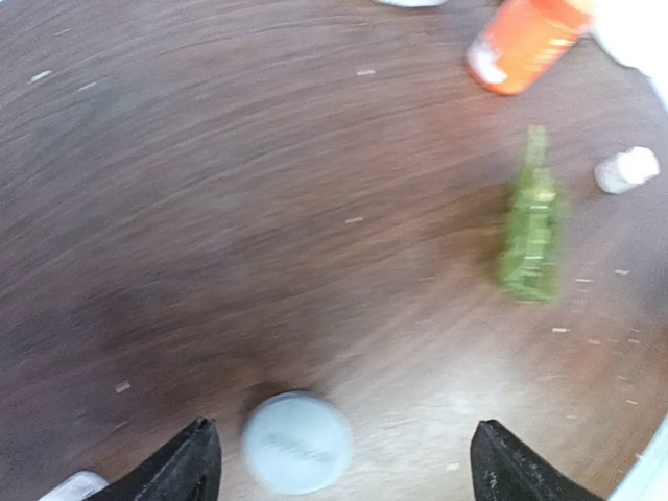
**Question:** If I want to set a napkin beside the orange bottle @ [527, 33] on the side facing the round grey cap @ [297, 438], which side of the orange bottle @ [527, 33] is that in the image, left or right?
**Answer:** left

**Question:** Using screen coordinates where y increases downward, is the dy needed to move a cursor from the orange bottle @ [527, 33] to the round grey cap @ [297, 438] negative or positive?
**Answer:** positive

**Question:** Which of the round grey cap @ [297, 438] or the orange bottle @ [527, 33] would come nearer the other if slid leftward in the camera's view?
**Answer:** the orange bottle

